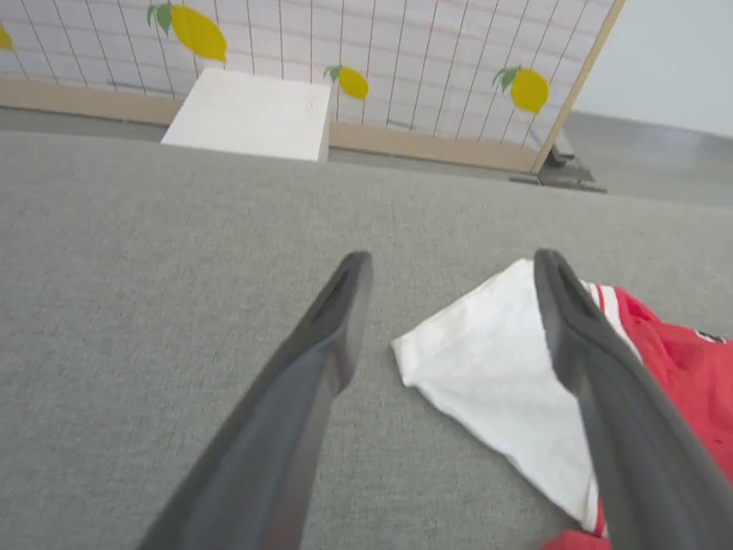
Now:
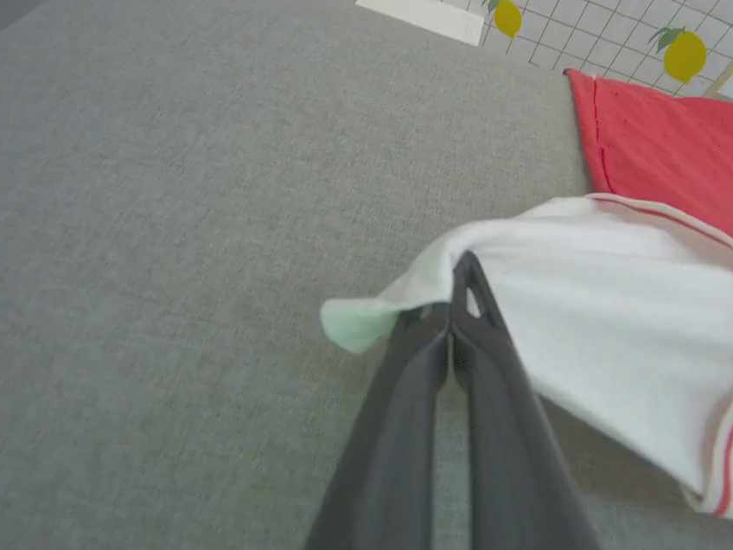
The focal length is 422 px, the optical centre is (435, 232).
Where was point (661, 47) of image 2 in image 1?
[505, 86]
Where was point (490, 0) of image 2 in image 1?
[331, 70]
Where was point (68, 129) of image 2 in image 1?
out of view
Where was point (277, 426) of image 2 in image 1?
out of view
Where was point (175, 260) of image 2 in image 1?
out of view
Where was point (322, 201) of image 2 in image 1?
[16, 437]
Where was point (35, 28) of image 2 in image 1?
out of view
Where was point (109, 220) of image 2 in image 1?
out of view
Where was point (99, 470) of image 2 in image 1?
out of view
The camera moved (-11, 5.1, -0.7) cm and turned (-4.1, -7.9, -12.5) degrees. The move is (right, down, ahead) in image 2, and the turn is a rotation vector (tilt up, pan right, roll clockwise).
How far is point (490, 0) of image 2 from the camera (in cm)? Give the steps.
Match in image 1: (331, 70)
Lens distortion: small
Without the rotation = (331, 70) rotated by (4.1, 7.9, 12.5) degrees = (429, 25)
Parallax in x = 429 - 490 = -61 px
Pixels from centre = 429 - 435 = -6 px
Depth = (focal length * move right - pixels from centre * move ahead) / parallax = (422 * (-11) - (-6) * (-0.7)) / (-61) = (-4642 - 4.2) / (-61) = -4646.2 / (-61) = 76.2 cm
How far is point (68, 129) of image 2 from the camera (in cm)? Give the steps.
Match in image 1: out of view, so can't triangulate
Estimated depth: about 19.9 cm
